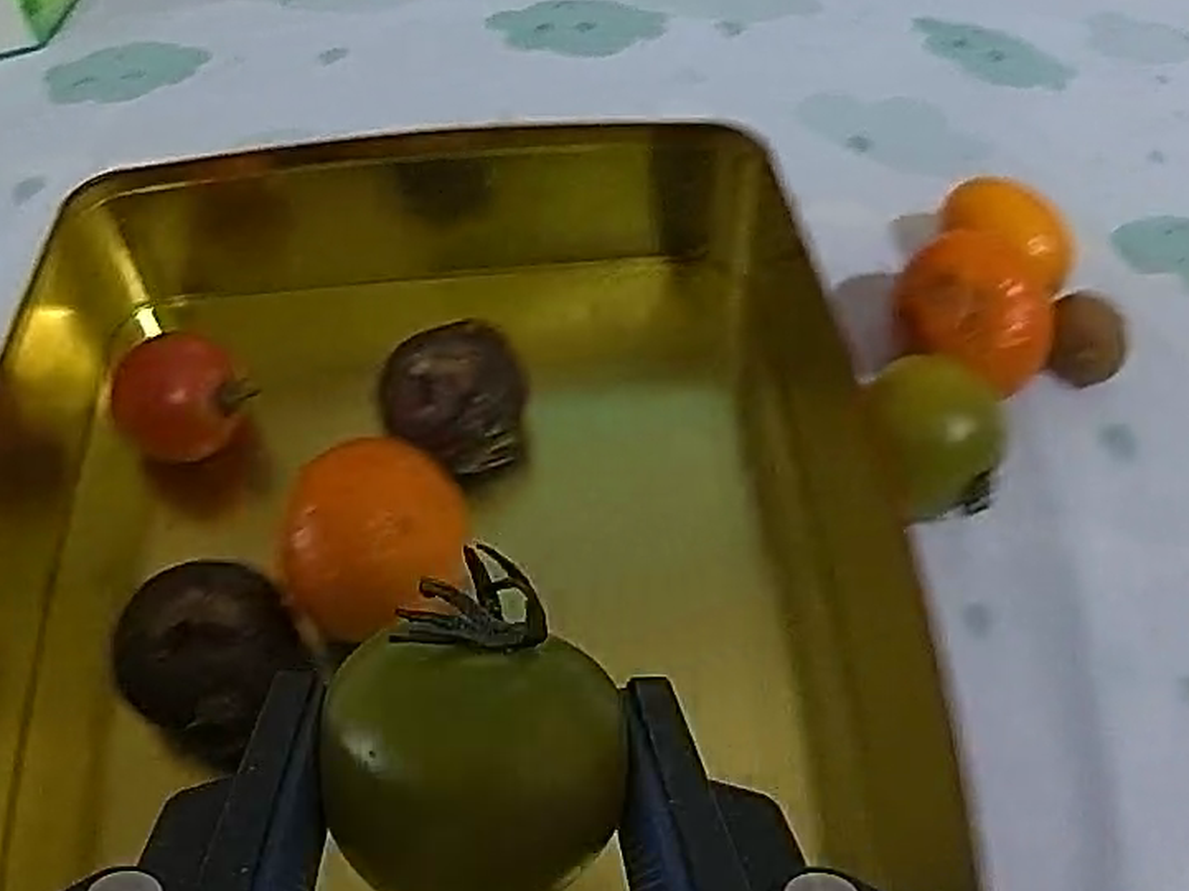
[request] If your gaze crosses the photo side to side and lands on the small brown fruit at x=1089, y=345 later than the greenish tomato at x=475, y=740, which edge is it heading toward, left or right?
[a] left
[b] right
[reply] b
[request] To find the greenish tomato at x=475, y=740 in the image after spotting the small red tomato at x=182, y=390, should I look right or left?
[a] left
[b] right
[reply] b
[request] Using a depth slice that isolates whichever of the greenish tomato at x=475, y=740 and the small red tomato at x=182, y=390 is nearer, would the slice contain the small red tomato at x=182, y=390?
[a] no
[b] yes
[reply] a
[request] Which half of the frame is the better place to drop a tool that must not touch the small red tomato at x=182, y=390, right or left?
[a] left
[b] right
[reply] b
